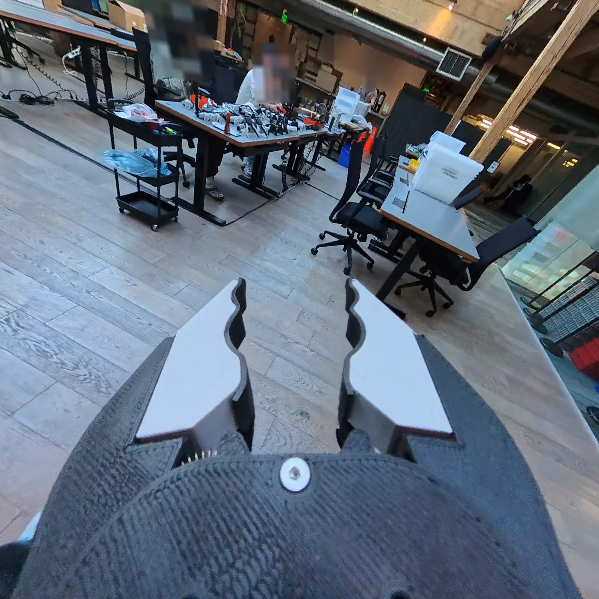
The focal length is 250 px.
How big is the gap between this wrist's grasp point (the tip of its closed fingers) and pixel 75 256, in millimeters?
1994

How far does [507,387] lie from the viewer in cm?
201.3

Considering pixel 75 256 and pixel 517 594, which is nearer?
pixel 517 594

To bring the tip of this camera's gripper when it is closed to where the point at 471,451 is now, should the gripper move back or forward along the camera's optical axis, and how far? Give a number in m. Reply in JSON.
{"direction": "back", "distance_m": 0.096}

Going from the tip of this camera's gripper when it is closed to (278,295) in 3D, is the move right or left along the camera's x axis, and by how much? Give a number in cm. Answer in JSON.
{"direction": "left", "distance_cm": 15.6}

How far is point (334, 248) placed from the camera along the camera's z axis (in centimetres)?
275.1

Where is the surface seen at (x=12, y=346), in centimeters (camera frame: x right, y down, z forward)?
(-126.1, 20.6, 110.4)

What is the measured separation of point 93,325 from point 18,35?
6.952 meters

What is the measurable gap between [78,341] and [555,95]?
27.255 ft

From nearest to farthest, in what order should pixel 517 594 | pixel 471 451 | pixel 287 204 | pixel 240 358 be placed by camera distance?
pixel 517 594, pixel 471 451, pixel 240 358, pixel 287 204

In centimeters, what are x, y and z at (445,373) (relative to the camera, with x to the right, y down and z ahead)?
(4.4, 2.2, 7.6)

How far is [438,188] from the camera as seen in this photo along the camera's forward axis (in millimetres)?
2750

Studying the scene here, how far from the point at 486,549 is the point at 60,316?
1.735 meters

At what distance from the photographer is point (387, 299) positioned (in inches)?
93.37

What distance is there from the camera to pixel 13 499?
2.630 ft

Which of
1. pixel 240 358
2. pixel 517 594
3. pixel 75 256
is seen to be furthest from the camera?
pixel 75 256

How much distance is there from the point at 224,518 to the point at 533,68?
473.9 centimetres

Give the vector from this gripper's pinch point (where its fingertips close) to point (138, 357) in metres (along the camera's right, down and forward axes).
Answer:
(-0.793, 0.303, 1.090)

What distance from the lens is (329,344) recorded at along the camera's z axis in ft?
5.645

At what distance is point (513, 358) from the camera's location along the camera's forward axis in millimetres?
2342

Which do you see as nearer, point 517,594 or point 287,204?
point 517,594

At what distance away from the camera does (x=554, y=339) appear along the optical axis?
287.4 centimetres

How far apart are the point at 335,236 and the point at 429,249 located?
3.015ft

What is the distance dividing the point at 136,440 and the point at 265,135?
2.590 m

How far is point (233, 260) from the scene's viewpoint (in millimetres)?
2036

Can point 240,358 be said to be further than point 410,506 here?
Yes

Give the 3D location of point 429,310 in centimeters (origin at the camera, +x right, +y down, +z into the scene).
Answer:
(121.9, 10.1, 235.8)
